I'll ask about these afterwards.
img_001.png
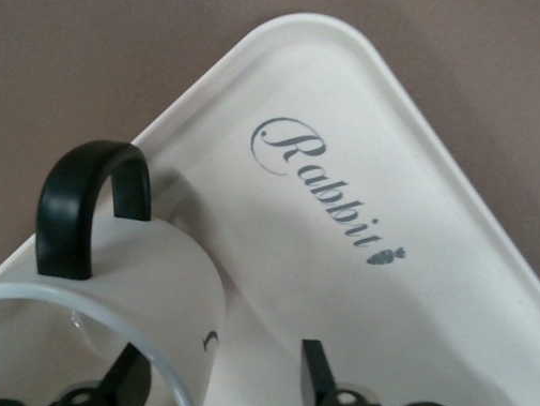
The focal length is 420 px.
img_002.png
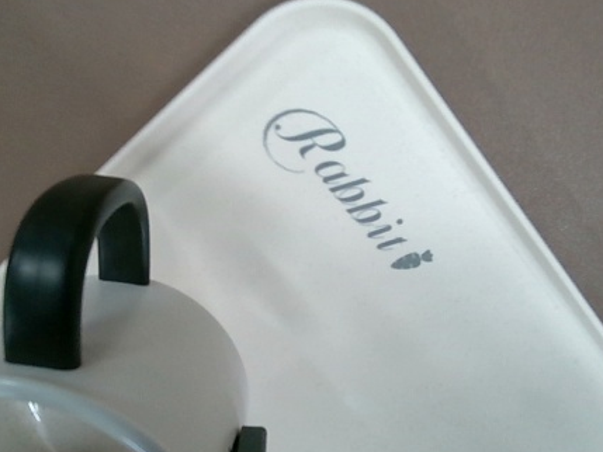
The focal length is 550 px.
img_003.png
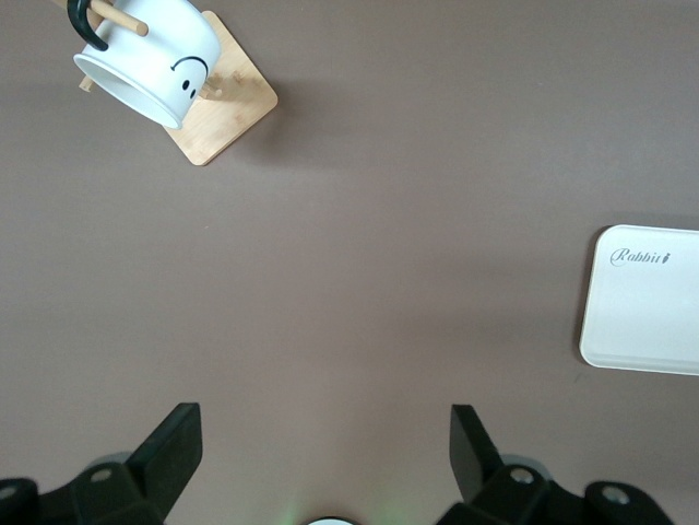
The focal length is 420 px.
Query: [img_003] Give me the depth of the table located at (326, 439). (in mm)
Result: 692 millimetres
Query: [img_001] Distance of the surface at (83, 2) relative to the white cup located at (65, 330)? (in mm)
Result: 144 millimetres
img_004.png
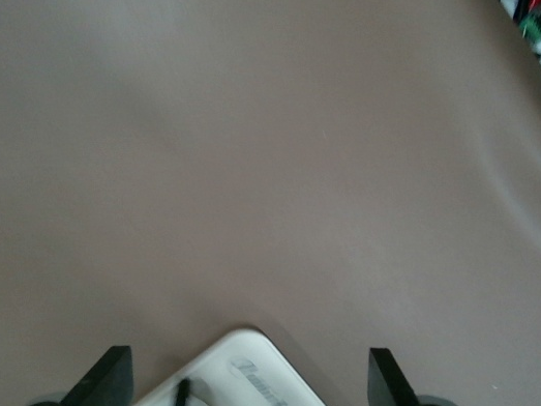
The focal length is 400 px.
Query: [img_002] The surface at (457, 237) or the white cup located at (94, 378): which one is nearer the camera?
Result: the white cup located at (94, 378)
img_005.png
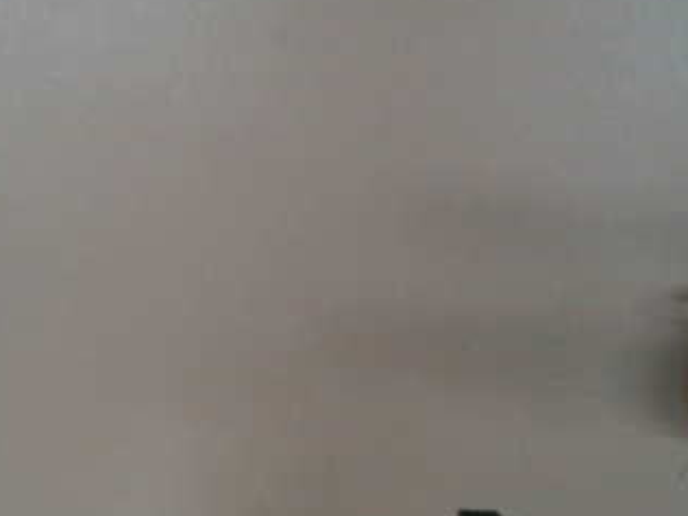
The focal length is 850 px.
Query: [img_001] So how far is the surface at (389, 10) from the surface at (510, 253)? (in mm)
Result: 114 millimetres
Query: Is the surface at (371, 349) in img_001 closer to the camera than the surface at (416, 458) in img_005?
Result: yes
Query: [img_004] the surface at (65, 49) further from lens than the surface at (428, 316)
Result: no
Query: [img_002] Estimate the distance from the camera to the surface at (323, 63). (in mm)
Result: 208 millimetres
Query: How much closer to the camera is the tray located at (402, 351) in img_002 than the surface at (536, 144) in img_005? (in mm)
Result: 399 millimetres
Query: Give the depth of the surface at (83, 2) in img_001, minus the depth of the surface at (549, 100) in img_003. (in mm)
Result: -439 millimetres
